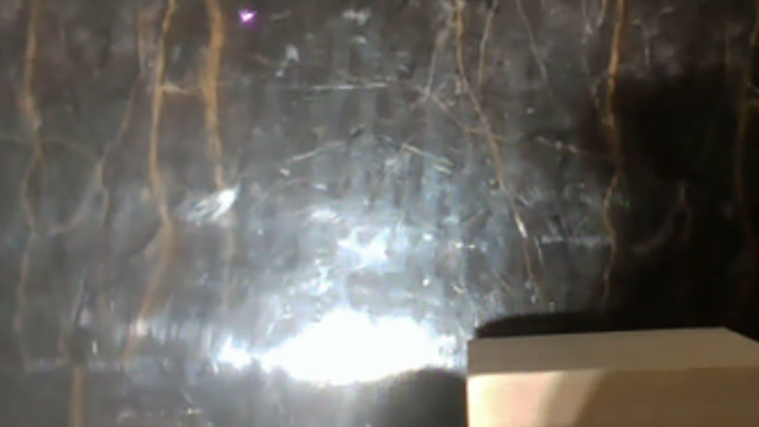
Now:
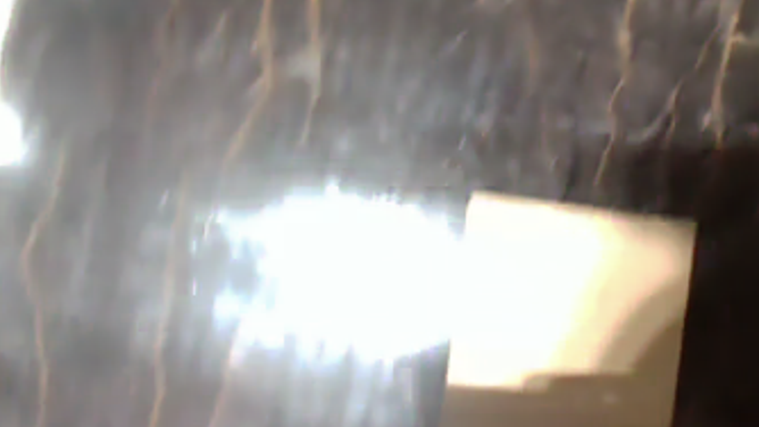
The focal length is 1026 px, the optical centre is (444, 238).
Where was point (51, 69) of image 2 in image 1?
out of view
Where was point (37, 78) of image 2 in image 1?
out of view
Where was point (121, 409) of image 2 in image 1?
out of view
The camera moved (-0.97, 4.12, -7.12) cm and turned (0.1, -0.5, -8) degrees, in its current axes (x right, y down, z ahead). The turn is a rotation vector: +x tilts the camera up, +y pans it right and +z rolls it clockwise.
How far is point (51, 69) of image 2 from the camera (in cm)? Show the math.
Same point in image 1: out of view, so can't triangulate
Depth ≈ 33.6 cm
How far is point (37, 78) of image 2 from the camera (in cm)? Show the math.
Same point in image 1: out of view, so can't triangulate
Depth ≈ 33.6 cm
